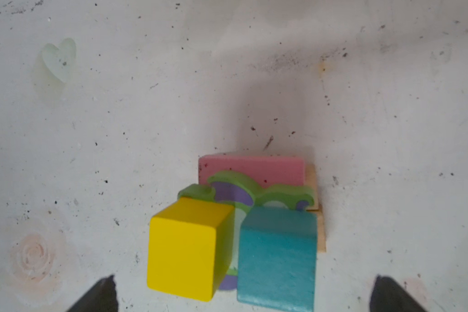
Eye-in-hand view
For the yellow cube at x=185, y=247 and the pink block at x=251, y=168, the object farther from the fingertips of the gripper is the pink block.
Sliding the pink block at x=251, y=168 over to the teal cube at x=277, y=259 would move it in the image in this vertical direction: down.
direction to move the teal cube at x=277, y=259 to reach the yellow cube at x=185, y=247, left or right: left
